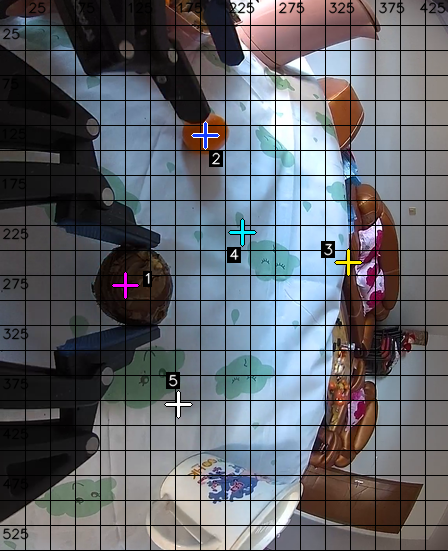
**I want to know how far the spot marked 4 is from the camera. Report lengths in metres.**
0.215 m

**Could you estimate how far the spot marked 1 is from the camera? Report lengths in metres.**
0.097 m

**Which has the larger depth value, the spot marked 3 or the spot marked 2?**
the spot marked 3

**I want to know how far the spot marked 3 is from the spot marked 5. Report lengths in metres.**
2.126 m

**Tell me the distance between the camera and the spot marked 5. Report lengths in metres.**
0.161 m

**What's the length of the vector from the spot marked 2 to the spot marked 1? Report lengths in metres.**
0.124 m

